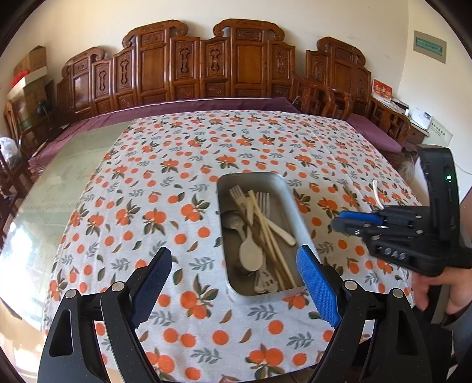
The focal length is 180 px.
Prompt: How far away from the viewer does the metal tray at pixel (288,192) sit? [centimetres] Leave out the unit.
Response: 30.7

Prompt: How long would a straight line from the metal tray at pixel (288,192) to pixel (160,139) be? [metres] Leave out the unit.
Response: 0.420

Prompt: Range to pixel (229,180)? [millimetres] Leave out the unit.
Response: 328

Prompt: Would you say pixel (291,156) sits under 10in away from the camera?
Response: no

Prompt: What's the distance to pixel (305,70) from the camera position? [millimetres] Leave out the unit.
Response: 1176

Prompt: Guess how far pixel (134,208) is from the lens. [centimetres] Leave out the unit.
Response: 32.6

